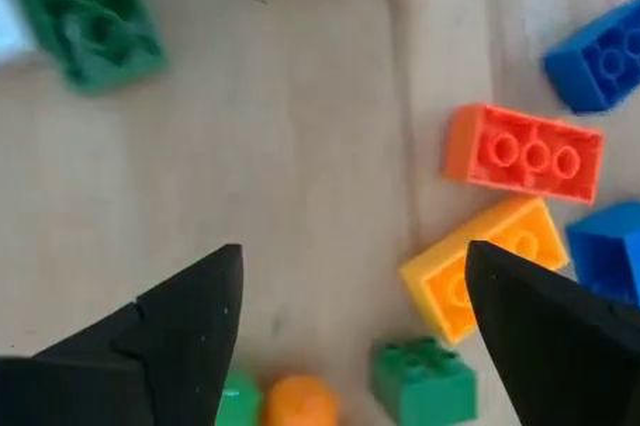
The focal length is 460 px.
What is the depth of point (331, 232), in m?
0.186
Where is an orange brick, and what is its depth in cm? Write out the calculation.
Pixel: (518, 152)
Edge pixels: (447, 138), (599, 166)
Size in pixels = sqrt((599 - 447)^2 + (166 - 138)^2) = 155 px
Actual size ≈ 6.6 cm
Depth = focal length * actual size / size in pixels = 460 * 6.6 / 155 = 19.6 cm
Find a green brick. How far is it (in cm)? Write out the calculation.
Pixel: (424, 381)
Edge pixels: (372, 381), (476, 381)
Size in pixels = 476 - 372 = 104 px
Actual size ≈ 4.0 cm
Depth = focal length * actual size / size in pixels = 460 * 4.0 / 104 = 17.7 cm
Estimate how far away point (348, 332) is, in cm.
19.1
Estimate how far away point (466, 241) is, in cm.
18.4
